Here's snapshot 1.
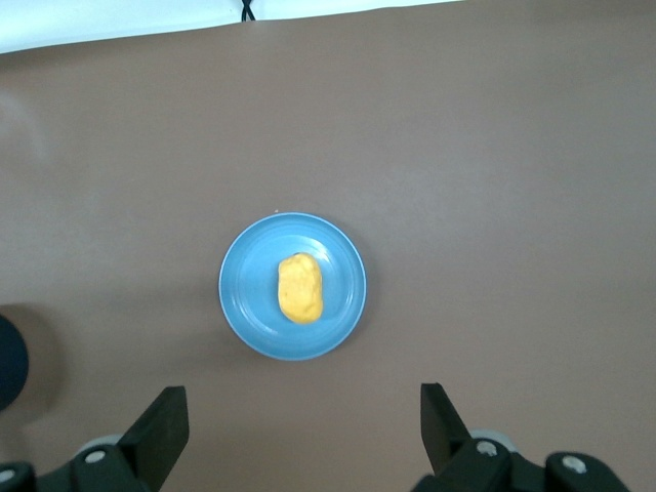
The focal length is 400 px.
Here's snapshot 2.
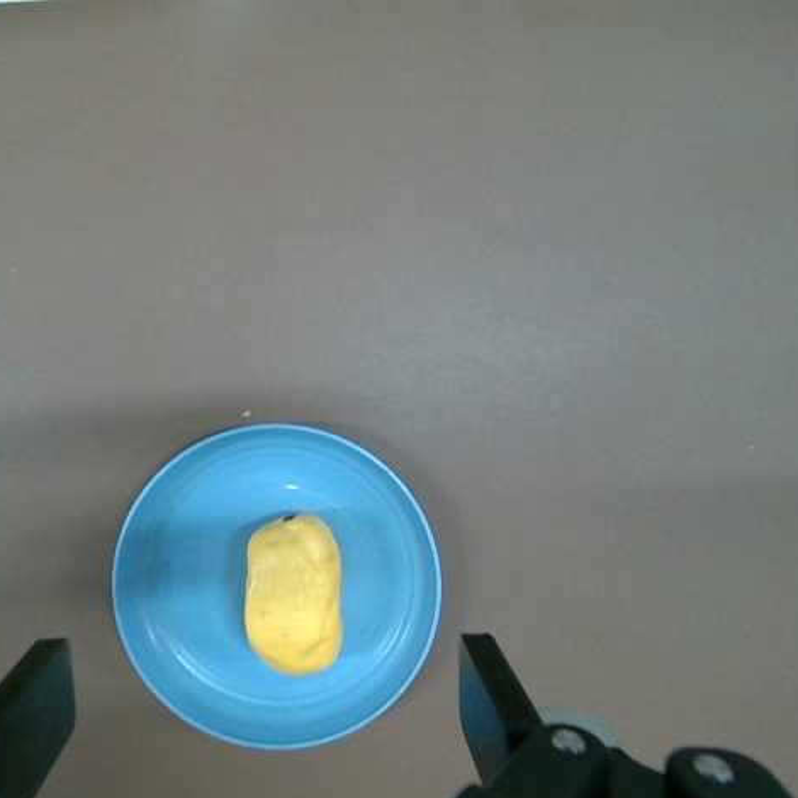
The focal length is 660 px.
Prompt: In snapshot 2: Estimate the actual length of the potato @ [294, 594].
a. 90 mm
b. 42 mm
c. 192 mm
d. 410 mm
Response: a

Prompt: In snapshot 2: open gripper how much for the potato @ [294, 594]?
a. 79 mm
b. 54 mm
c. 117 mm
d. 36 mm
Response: b

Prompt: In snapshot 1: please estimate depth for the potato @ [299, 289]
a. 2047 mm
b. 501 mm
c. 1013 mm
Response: b

